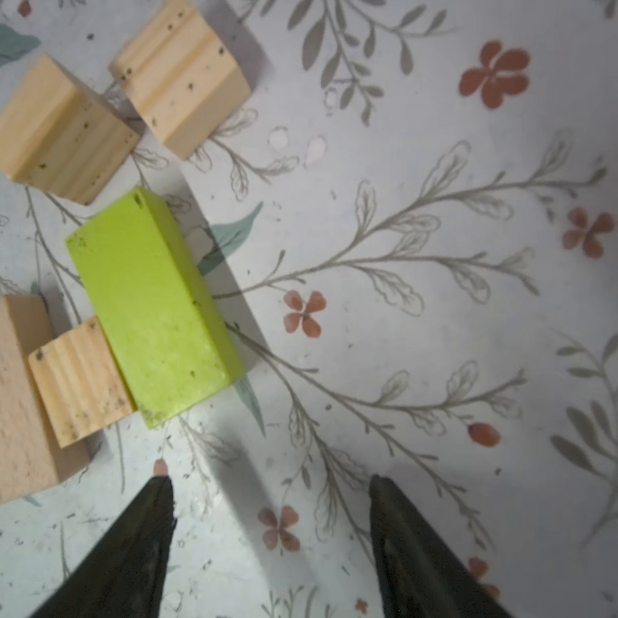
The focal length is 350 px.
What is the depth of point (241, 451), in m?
0.11
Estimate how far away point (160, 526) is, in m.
0.09
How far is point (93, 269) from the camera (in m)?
0.10
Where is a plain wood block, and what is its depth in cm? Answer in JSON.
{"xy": [4, 402], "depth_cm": 11.2}
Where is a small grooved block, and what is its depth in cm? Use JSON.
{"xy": [79, 379], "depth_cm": 10.6}
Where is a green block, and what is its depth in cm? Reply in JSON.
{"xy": [154, 310], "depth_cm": 9.9}
